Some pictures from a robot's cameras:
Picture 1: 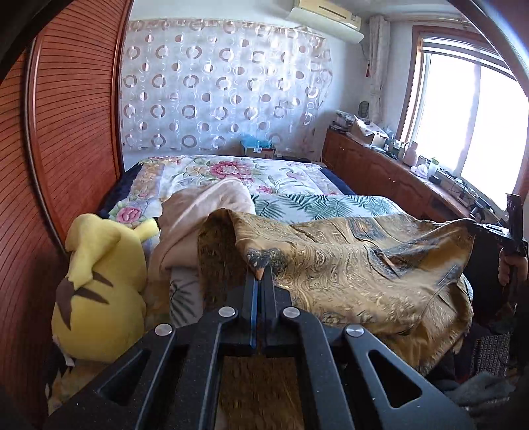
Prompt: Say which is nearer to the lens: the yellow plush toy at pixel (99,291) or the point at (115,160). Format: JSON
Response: {"value": "yellow plush toy at pixel (99,291)"}

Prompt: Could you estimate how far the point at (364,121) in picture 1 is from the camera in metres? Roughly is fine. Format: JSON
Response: {"value_m": 1.7}

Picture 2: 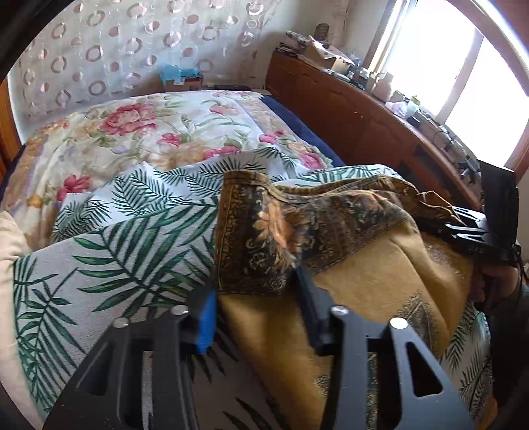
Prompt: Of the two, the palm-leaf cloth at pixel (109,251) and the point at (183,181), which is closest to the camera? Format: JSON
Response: {"value": "palm-leaf cloth at pixel (109,251)"}

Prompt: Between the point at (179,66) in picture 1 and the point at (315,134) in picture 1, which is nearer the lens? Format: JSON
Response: {"value": "point at (179,66) in picture 1"}

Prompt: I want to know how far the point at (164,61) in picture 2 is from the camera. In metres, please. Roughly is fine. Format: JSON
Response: {"value_m": 1.0}

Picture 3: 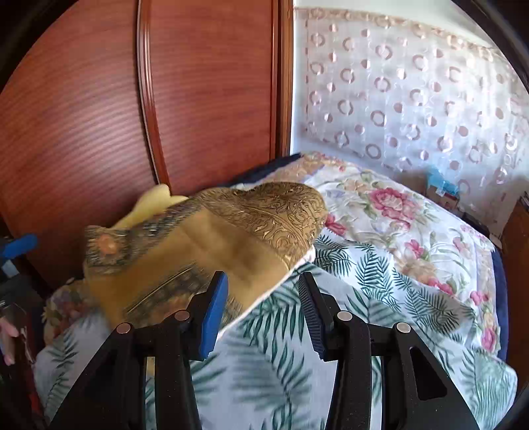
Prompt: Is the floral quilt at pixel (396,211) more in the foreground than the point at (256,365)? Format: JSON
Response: {"value": false}

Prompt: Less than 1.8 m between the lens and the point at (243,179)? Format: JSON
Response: {"value": true}

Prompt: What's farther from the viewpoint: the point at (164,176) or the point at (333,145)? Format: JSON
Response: {"value": "point at (333,145)"}

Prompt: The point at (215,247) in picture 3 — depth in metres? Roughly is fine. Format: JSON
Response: {"value_m": 0.2}

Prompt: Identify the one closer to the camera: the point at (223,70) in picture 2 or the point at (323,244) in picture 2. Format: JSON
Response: {"value": "point at (323,244) in picture 2"}

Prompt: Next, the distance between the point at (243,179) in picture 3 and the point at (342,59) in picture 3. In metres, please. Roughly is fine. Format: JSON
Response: {"value_m": 1.4}

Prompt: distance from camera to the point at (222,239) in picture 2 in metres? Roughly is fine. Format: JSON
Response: {"value_m": 0.1}

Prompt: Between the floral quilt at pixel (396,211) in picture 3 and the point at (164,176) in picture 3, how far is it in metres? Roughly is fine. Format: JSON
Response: {"value_m": 1.0}

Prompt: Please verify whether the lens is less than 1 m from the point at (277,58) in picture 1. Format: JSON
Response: {"value": false}

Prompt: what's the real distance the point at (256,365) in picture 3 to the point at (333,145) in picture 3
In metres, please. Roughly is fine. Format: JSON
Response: {"value_m": 1.8}

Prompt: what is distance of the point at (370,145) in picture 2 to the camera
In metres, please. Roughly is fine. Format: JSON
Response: {"value_m": 1.0}

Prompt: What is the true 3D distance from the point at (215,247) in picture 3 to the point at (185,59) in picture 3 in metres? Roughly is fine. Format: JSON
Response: {"value_m": 0.7}

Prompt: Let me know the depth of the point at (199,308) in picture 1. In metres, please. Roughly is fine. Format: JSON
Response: {"value_m": 0.2}

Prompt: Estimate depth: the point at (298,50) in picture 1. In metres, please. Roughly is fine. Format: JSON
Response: {"value_m": 1.5}

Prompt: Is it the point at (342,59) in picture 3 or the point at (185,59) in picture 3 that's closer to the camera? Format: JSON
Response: {"value": "point at (185,59) in picture 3"}

